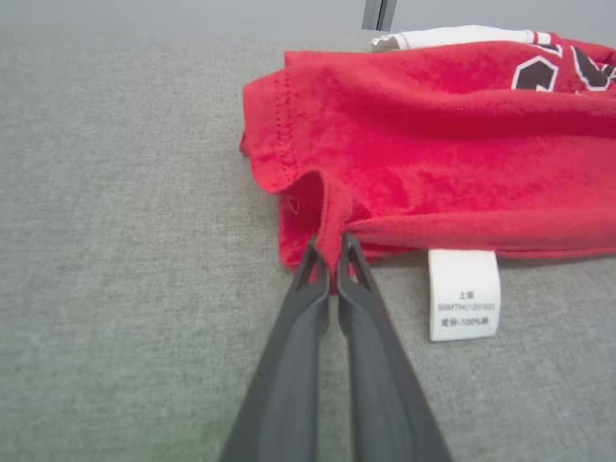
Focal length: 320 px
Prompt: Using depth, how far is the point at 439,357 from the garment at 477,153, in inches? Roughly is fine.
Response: 4 inches or so.

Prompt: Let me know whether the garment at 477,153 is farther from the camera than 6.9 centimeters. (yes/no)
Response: Yes

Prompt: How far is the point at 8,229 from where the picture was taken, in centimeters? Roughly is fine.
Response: Depth: 13 centimeters.

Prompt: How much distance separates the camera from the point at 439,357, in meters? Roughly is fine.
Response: Approximately 0.11 meters.

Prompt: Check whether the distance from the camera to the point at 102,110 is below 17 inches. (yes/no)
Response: Yes

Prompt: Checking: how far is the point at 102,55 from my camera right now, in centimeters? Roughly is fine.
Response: That's 23 centimeters.

